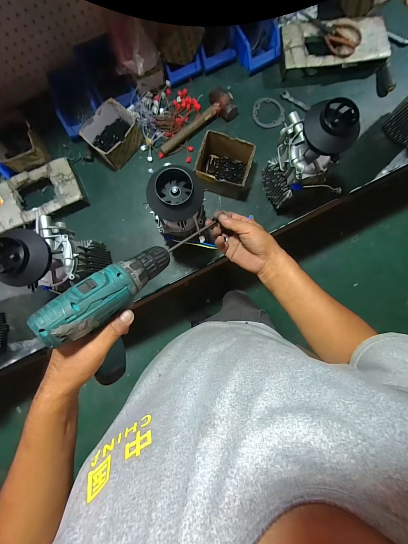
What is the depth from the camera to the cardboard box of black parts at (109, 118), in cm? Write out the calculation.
Opposite edges: (94, 114), (135, 153)
Physical size across the line of sight ≈ 17.4 cm
Size in the image = √((135 − 94)² + (153 − 114)²) = 57 px
Focal length ≈ 230 px
Distance from the camera = focal length × physical size ÷ size in the image = 230 × 17.4 ÷ 57 = 70.2 cm
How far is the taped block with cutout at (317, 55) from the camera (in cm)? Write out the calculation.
Opposite edges: (282, 50), (387, 34)
Physical size across the line of sight ≈ 34.7 cm
Size in the image = √((387 − 282)² + (50 − 34)²) = 106 px
Distance from the camera = focal length × physical size ÷ size in the image = 230 × 34.7 ÷ 106 = 75.3 cm
